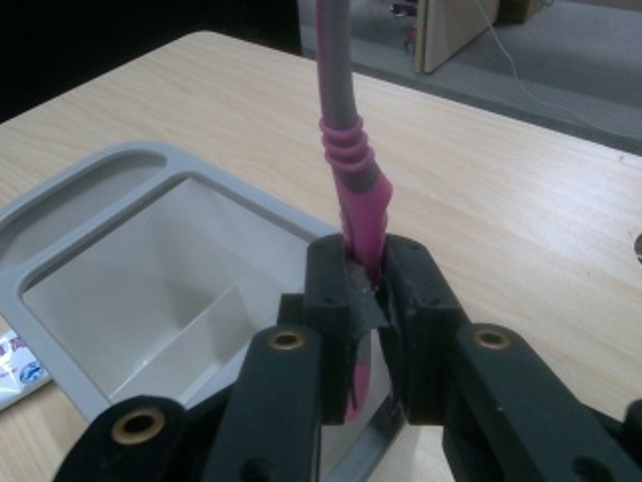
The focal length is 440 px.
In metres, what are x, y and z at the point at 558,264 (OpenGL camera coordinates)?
(0.139, -0.013, -0.253)

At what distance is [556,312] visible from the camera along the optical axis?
23.2 centimetres

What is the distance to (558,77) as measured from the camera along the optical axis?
1.559 metres

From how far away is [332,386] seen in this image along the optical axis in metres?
0.075

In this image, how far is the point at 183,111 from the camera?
406 mm

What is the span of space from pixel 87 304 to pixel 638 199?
32.0 cm

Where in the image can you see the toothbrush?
[354, 163]

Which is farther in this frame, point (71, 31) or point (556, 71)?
point (556, 71)

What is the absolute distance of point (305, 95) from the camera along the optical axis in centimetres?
40.5

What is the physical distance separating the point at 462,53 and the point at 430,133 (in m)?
1.606

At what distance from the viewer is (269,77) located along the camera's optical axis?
1.429ft

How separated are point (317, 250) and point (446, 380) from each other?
38 millimetres

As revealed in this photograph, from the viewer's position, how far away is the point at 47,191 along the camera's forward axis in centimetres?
15.9

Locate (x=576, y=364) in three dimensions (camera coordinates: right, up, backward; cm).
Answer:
(12.6, -6.1, -21.3)

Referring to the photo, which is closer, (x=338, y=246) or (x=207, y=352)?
(x=338, y=246)

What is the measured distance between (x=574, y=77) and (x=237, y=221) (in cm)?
177.4

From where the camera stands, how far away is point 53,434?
0.702 feet
